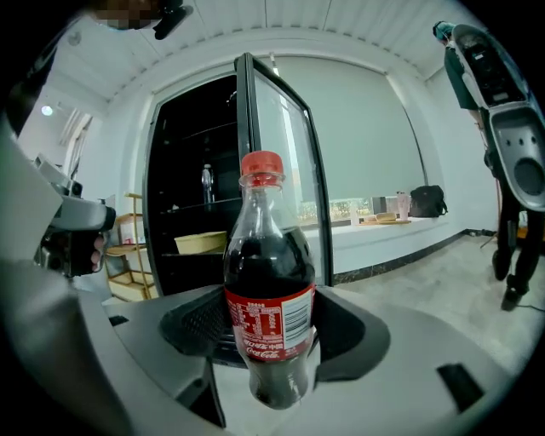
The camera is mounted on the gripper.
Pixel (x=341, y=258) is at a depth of 31.6 inches.
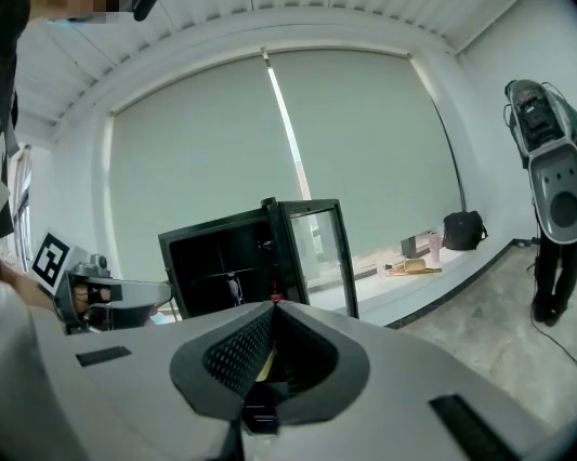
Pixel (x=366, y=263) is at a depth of 50.0 inches.
